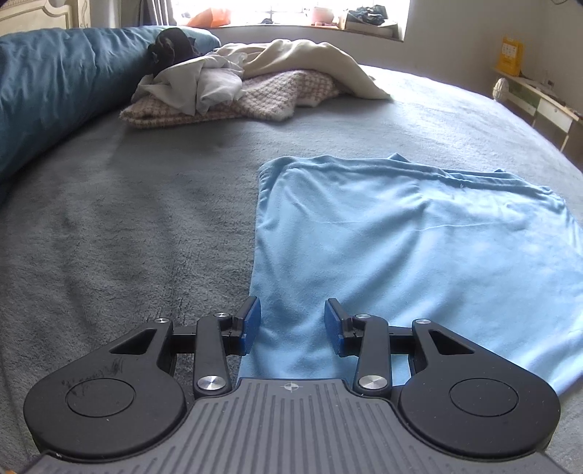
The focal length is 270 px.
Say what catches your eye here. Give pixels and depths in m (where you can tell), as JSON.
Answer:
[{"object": "grey bed cover", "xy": [146, 219], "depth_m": 0.229}, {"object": "light blue garment", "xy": [401, 255], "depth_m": 0.201}, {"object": "dark blue duvet", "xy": [55, 91]}]

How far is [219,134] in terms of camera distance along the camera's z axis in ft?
1.14

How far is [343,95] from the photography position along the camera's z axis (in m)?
0.50

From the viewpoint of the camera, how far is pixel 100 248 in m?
0.20

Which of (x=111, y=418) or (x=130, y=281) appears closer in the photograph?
(x=111, y=418)

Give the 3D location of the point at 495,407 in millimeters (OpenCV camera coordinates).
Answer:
(49, 40, 43)

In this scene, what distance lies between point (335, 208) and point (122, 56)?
0.60 m

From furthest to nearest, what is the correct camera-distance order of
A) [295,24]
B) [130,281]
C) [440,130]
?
[295,24] → [440,130] → [130,281]

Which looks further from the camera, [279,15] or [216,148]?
[279,15]

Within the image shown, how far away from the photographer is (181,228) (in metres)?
0.22

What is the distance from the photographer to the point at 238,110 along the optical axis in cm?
39.2

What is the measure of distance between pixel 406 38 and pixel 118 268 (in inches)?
73.89

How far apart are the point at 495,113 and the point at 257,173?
0.88 meters

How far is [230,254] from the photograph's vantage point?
20.6 centimetres

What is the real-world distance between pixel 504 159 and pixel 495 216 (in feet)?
0.80

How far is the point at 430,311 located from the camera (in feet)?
0.55

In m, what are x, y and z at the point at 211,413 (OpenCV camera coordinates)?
(-0.019, 0.040, 0.051)

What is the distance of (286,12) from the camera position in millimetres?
1666
